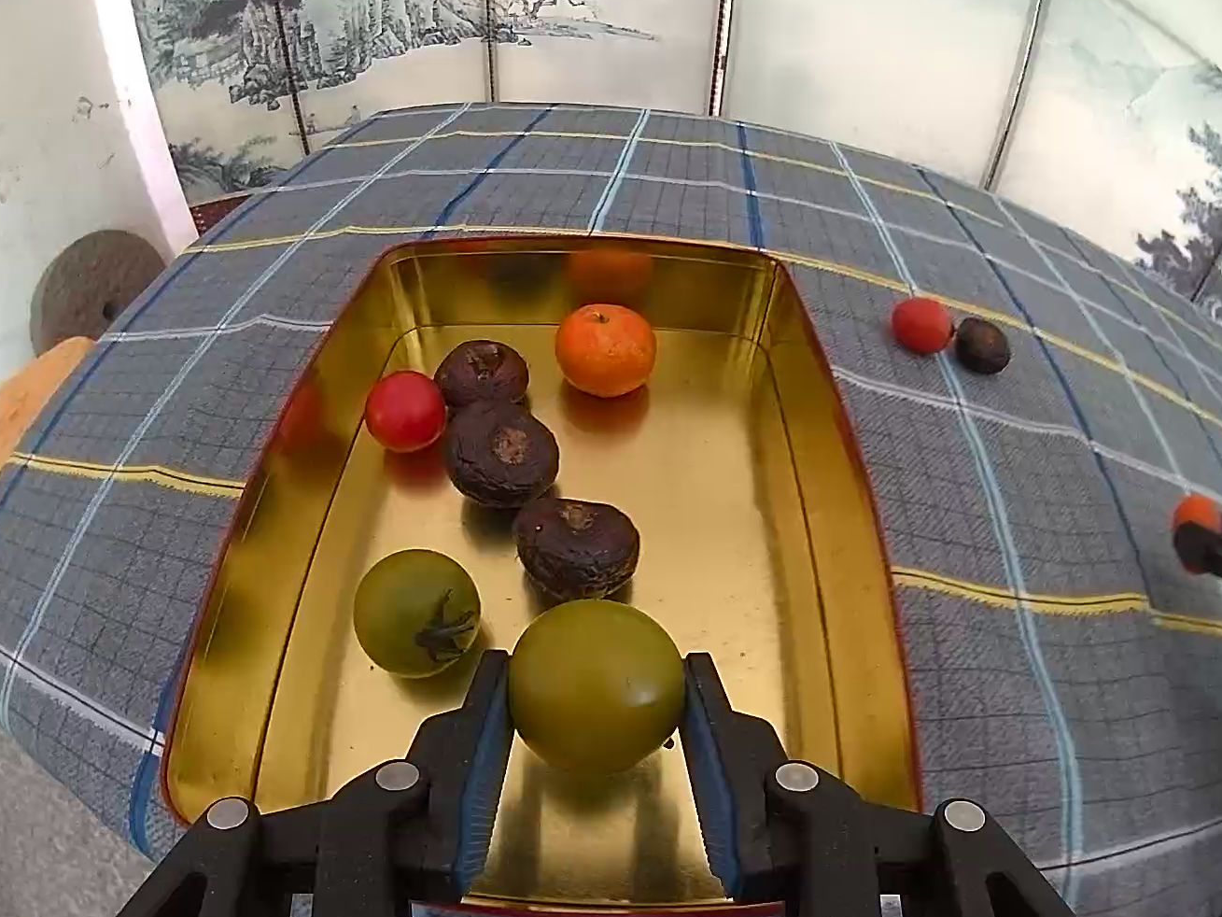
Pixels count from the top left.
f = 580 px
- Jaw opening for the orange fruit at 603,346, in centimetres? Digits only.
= 3.9
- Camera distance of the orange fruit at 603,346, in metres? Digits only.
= 0.212
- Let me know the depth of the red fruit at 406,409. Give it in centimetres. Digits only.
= 19.8
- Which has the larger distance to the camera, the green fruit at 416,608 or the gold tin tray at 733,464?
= gold tin tray
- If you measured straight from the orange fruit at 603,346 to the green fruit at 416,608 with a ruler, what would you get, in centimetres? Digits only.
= 12.2
